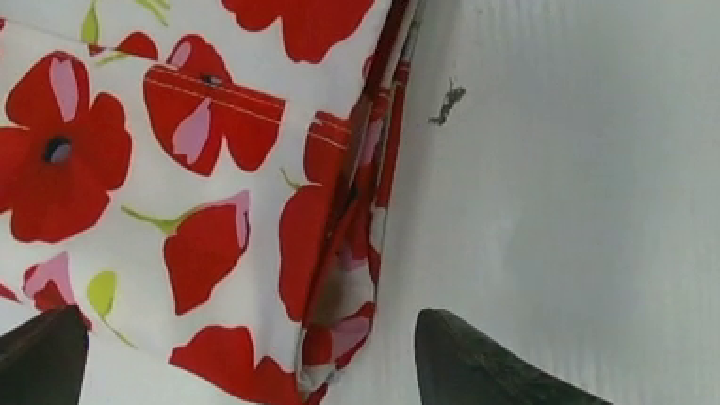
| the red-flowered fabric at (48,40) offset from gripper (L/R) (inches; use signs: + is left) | 2.5 |
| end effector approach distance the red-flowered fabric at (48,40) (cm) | 11.0 |
